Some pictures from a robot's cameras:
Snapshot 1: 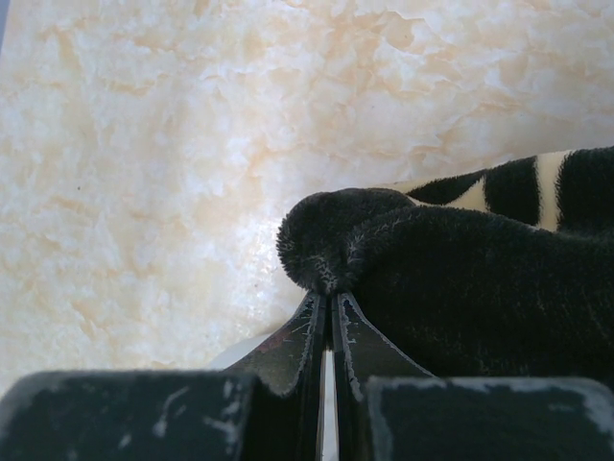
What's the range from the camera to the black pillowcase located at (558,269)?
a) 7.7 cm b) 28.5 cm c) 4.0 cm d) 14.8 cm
d
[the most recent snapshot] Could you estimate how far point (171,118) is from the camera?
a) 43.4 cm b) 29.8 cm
a
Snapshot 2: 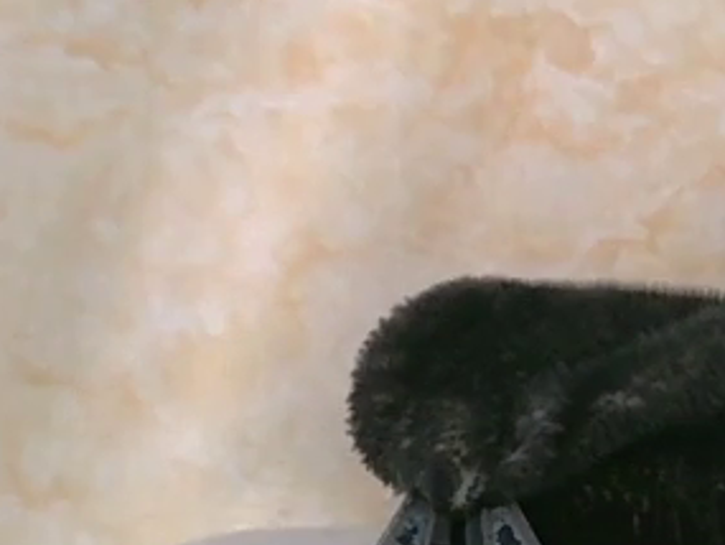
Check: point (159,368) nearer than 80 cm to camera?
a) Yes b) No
a
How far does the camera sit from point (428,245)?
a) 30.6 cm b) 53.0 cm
b
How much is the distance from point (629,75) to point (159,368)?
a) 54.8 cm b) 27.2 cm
b
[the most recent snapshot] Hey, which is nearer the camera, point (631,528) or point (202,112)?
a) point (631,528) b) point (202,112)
a
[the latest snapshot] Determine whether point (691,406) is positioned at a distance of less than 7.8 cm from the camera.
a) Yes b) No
b
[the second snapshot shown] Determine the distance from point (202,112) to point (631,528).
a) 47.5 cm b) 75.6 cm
a
